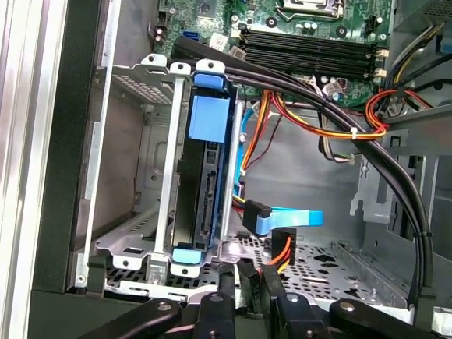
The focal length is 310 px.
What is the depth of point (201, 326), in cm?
9.0
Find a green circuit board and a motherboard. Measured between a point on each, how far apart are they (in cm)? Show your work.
Green circuit board: pixel (185, 0), depth: about 32.7 cm
Motherboard: pixel (305, 21), depth: about 32.6 cm
Gap across the image: about 13.1 cm
Depth gap = 32.7 - 32.6 = 0.1 cm
Distance = sqrt(gap across the image^2 + depth gap^2) = sqrt(13.1^2 + 0.1^2) = 13.1 cm
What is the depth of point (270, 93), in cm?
27.1
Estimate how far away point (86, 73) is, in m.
0.17
